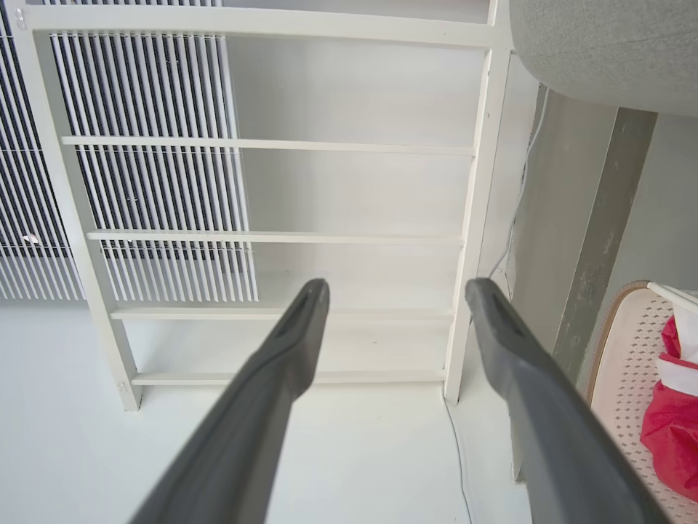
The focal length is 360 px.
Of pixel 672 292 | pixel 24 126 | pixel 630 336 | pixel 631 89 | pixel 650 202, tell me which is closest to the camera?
pixel 631 89

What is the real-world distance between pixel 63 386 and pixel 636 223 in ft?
4.773

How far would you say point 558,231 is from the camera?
2.291 ft

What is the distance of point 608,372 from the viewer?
455 millimetres

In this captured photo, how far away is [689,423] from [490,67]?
63.0cm

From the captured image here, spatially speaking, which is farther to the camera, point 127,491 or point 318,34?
point 127,491

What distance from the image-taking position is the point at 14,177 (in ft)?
3.167

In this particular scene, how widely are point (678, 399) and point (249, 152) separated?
99.3cm

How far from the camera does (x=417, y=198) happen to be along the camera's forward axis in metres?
1.000

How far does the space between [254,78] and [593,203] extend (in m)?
0.818

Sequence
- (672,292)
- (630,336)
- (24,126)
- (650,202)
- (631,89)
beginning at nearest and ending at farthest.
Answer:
(631,89), (672,292), (630,336), (650,202), (24,126)

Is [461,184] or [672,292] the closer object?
[672,292]

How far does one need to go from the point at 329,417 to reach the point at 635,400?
713 mm

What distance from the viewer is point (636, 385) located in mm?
444

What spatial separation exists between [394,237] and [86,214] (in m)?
0.688

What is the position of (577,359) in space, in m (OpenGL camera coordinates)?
(0.493, -0.210, -0.714)

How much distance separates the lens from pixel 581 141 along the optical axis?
61.7 centimetres

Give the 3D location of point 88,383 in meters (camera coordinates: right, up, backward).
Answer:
(-0.732, -0.342, -1.059)

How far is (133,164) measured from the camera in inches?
33.20

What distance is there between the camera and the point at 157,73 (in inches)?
30.37

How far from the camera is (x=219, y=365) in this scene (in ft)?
3.442

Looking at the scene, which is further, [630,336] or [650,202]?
[650,202]

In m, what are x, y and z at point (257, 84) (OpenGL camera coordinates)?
(-0.226, 0.443, -0.908)
